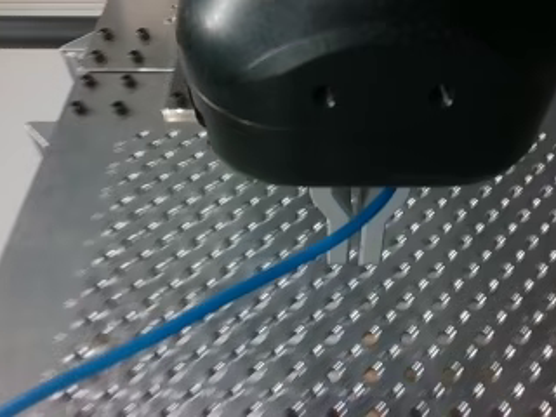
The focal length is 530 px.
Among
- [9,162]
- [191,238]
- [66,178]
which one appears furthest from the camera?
[9,162]

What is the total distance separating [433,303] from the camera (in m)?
0.287

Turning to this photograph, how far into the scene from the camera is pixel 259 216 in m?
0.329

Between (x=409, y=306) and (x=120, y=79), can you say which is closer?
(x=409, y=306)

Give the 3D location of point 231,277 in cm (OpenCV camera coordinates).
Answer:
(-2.6, 3.9, 30.2)

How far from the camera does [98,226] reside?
1.076ft

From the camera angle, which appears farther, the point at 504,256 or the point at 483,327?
the point at 504,256

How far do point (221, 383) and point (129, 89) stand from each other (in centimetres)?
24.3

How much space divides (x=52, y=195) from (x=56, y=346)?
0.349 ft

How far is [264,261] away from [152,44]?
233mm

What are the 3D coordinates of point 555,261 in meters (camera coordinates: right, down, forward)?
(0.163, 0.031, 0.300)

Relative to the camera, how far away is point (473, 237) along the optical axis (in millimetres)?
313

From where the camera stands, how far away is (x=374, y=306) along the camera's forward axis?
0.287 m

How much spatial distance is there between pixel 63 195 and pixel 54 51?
22.6cm

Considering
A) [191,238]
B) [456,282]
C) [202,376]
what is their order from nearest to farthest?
1. [202,376]
2. [456,282]
3. [191,238]

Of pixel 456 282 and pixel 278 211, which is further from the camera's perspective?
pixel 278 211

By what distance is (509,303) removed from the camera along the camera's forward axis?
0.285 meters

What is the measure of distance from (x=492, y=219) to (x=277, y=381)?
0.546 ft

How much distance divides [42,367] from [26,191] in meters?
0.124

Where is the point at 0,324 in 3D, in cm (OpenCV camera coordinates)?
(-14.6, 6.1, 29.0)

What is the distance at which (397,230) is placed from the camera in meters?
0.320

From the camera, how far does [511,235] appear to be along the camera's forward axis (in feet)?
1.028

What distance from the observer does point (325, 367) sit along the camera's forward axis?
10.48 inches
